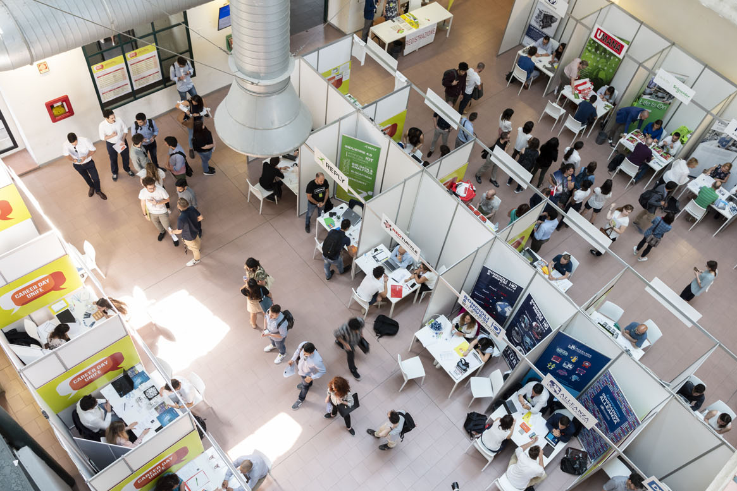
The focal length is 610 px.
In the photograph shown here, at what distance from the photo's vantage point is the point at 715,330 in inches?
403

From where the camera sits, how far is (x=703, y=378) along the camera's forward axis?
9.66 metres

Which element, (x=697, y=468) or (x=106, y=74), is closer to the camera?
(x=697, y=468)

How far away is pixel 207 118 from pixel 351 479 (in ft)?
23.5

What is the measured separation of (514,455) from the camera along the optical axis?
805 centimetres

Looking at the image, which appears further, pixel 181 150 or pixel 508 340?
pixel 181 150

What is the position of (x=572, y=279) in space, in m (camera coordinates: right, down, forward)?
(3.59, 0.60, 10.63)

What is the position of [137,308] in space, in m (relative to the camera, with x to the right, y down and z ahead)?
(-3.47, 0.95, 9.49)

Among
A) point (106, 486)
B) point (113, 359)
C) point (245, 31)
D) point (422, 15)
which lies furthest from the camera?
point (422, 15)

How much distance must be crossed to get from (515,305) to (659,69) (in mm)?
6324

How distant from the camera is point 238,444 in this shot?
27.3ft

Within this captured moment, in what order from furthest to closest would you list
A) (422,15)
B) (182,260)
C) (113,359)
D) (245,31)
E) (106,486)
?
1. (422,15)
2. (182,260)
3. (113,359)
4. (106,486)
5. (245,31)

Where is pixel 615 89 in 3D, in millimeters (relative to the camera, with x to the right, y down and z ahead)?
(5194, -3286, 12687)

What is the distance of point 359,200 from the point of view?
10.1m

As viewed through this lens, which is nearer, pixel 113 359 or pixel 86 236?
pixel 113 359

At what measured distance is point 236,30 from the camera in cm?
508

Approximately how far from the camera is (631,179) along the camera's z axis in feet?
39.7

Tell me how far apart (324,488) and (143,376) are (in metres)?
2.75

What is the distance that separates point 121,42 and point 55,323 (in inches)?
193

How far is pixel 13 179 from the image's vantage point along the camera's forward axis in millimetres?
8754

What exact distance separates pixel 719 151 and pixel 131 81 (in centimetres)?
1100

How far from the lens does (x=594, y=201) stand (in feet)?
35.7

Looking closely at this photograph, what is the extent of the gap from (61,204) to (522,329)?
307 inches
